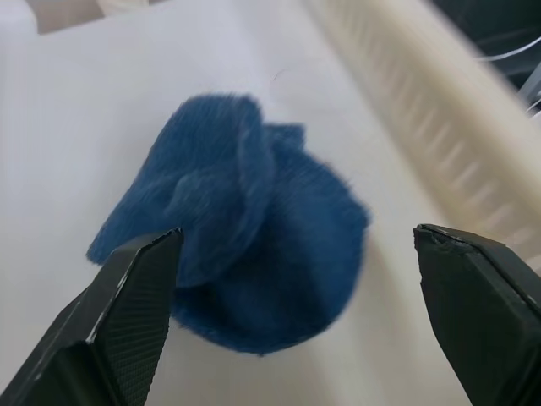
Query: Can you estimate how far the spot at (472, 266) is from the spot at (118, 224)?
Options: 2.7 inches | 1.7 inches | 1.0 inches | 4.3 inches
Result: 4.3 inches
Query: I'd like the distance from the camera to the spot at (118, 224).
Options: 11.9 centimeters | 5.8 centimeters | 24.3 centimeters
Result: 11.9 centimeters
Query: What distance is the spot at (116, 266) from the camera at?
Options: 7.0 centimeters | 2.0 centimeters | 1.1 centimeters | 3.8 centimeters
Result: 7.0 centimeters
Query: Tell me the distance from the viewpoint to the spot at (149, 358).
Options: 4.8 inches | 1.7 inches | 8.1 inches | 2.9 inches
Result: 2.9 inches
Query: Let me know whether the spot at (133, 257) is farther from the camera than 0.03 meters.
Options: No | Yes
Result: Yes
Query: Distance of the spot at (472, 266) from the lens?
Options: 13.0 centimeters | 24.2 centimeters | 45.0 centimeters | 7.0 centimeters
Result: 7.0 centimeters
